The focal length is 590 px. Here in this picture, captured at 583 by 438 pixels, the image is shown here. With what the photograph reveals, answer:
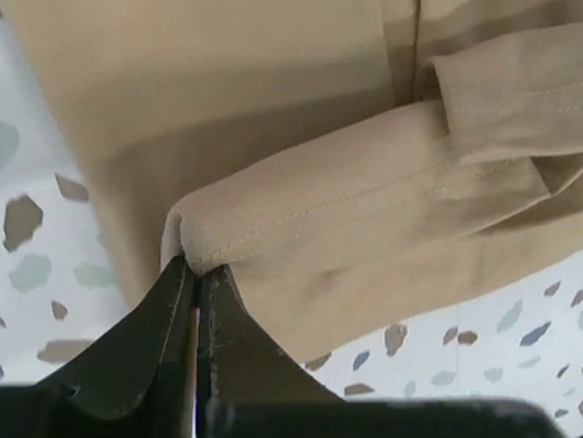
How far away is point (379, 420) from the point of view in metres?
0.034

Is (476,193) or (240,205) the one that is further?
(476,193)

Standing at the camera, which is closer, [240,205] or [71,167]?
[240,205]

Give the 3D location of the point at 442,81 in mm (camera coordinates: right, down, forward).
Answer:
(45, -41, 178)

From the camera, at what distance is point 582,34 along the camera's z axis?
0.605 feet

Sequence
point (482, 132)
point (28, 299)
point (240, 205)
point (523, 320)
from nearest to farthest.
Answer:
point (240, 205)
point (482, 132)
point (28, 299)
point (523, 320)

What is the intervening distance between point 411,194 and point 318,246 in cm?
3.1

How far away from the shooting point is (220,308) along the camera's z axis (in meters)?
0.107

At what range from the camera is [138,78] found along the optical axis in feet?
0.563

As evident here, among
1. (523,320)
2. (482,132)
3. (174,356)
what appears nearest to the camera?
(174,356)

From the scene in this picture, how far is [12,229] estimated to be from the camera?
0.592 ft

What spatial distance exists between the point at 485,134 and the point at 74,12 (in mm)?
121

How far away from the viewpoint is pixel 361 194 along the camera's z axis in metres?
0.167

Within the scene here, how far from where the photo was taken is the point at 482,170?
0.603 feet

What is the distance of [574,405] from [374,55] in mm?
298

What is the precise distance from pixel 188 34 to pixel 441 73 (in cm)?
7.7

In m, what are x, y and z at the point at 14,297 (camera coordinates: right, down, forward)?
(-0.094, 0.027, 0.193)

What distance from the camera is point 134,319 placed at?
10.0 centimetres

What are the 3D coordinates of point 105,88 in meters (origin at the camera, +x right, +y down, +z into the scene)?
(-0.055, -0.039, 0.169)

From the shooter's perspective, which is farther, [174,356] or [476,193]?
[476,193]

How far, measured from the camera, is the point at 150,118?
0.591 ft

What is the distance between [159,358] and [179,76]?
0.370ft

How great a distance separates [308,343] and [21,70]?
0.141 m
